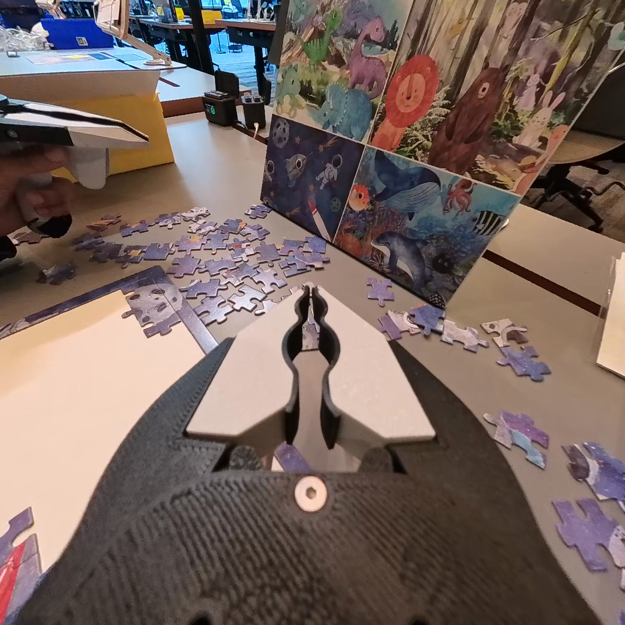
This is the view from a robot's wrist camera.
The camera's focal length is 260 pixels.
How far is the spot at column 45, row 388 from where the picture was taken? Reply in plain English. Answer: About 20.5 cm.
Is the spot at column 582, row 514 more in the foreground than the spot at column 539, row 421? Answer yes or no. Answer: Yes.
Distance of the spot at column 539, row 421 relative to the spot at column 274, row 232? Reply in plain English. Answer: Around 32.9 cm.
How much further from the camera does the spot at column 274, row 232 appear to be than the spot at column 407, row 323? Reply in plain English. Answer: Just about 9.7 cm.
